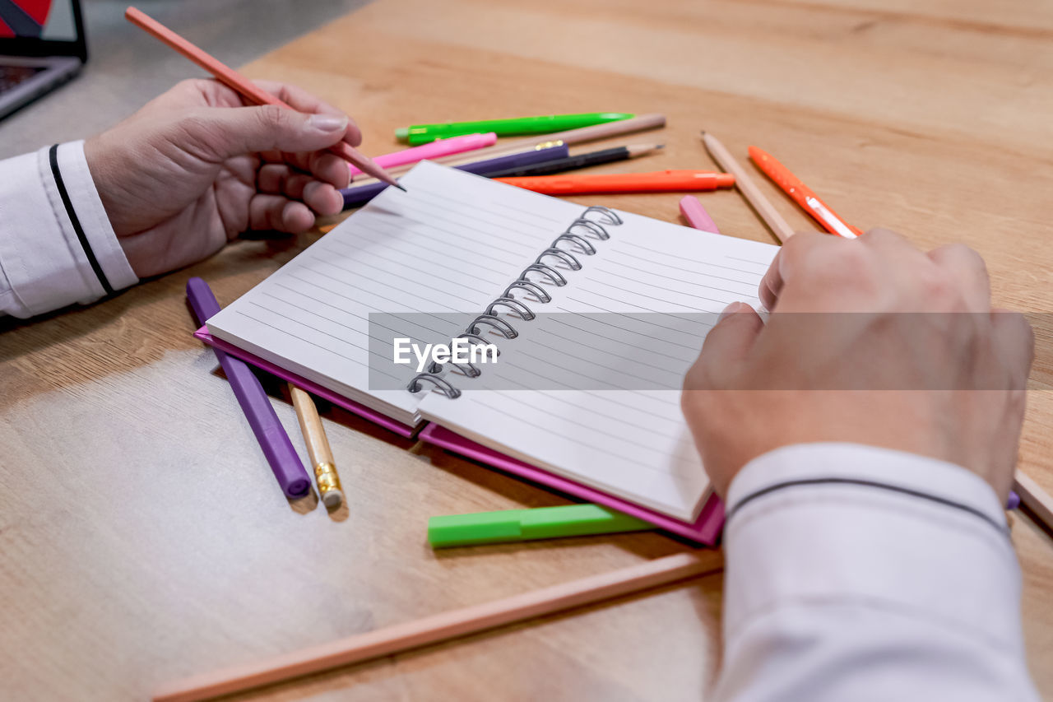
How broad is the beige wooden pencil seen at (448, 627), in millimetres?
6 mm

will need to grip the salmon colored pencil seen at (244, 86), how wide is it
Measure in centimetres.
0.7 cm

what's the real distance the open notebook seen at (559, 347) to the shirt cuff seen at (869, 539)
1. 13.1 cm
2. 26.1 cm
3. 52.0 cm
1

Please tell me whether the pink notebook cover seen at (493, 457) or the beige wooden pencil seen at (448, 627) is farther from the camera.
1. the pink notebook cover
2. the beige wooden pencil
1

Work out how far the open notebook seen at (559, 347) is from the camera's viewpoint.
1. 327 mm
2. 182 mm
1

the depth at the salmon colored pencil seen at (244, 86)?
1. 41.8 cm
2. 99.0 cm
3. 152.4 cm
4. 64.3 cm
1

